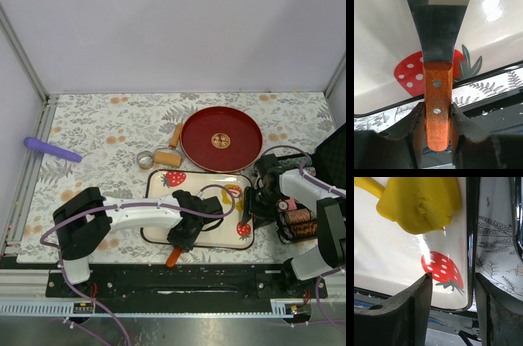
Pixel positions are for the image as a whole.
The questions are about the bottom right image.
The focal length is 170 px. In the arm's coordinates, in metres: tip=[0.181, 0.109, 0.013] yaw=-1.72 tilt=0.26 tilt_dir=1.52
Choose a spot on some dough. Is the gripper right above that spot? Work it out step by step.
Dough: at (419, 197)
Where the gripper would land: (454, 271)
Error right in the image ~ -0.018 m
Error up in the image ~ 0.076 m
Image right, in the arm's axes = (cos(yaw), sin(yaw)) = (cos(-1.72), sin(-1.72)) = (-0.149, -0.989)
Image up, in the arm's axes = (-sin(yaw), cos(yaw)) = (0.989, -0.149)
Move = error right * image right + error up * image up = -0.018 * (-0.149, -0.989) + 0.076 * (0.989, -0.149) = (0.078, 0.006) m
Goal = tip + move = (0.181, 0.109) + (0.078, 0.006) = (0.259, 0.115) m
Distance to move = sqrt(0.078**2 + 0.006**2) = 0.078 m
Lined up (within 0.02 m)? 0.078 >= 0.02, so no
